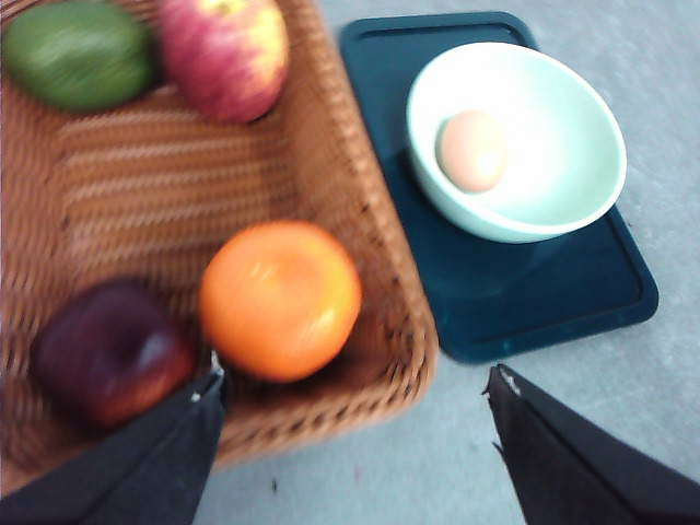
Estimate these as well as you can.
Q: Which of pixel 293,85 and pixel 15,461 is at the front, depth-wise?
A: pixel 15,461
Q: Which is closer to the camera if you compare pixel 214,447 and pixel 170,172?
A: pixel 214,447
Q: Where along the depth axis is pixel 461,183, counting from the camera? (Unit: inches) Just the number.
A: 12.7
